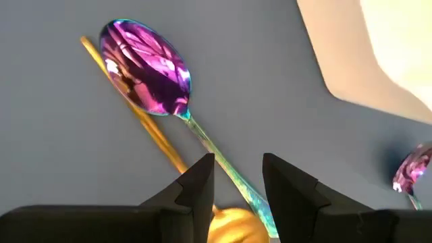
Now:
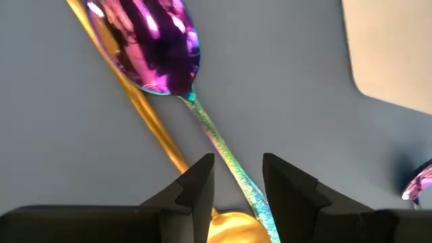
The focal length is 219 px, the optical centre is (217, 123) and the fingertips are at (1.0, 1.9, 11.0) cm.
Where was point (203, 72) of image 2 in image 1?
[196, 95]
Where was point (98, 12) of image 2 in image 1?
[115, 69]
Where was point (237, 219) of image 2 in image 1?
[237, 214]
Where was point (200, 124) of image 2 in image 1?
[196, 136]
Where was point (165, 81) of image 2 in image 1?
[164, 105]
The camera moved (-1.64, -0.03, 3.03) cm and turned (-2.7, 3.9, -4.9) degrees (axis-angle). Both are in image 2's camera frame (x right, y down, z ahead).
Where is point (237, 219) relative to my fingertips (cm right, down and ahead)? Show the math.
Match in image 1: (237, 214)
Lens distortion: small
Without the rotation = (237, 214) rotated by (2.7, -3.9, 4.9) degrees = (215, 203)
Disparity in x = 215 - 237 = -22 px
Pixels from centre = 215 - 217 = -2 px
Depth = (focal length * move right - pixels from centre * move ahead) / disparity = (219 * (-1.64) - (-2) * 3.03) / (-22) = (-359.16 - (-6.06)) / (-22) = -353.1 / (-22) = 16.1 cm
Right of the camera = (x - centre x) * depth / focal length = (237 - 217) * 16.1 / 219 = 1.5 cm
Down from the camera = (y - centre y) * depth / focal length = (219 - 123) * 16.1 / 219 = 7.1 cm
From the fingertips = (right, down, depth) - fingertips = (1.5, 7.1, 16.1) - (1.0, 1.9, 11.0) = (0.5, 5.2, 5.1) cm
Between the fingers? no
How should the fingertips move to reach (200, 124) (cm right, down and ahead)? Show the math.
Match in image 1: (196, 136)
Lens distortion: small
Without the rotation = (196, 136) rotated by (2.7, -3.9, 4.9) degrees = (180, 123)
Disparity in x = 180 - 200 = -20 px
Pixels from centre = 180 - 217 = -37 px
Depth = (focal length * move right - pixels from centre * move ahead) / disparity = (219 * (-1.64) - (-37) * 3.03) / (-20) = (-359.16 - (-112.11)) / (-20) = -247.05 / (-20) = 12.4 cm
Right of the camera = (x - centre x) * depth / focal length = (200 - 217) * 12.4 / 219 = -1.0 cm
Down from the camera = (y - centre y) * depth / focal length = (124 - 123) * 12.4 / 219 = 0.1 cm
From the fingertips = (right, down, depth) - fingertips = (-1.0, 0.1, 12.4) - (1.0, 1.9, 11.0) = (-2.0, -1.8, 1.4) cm
Between the fingers? no
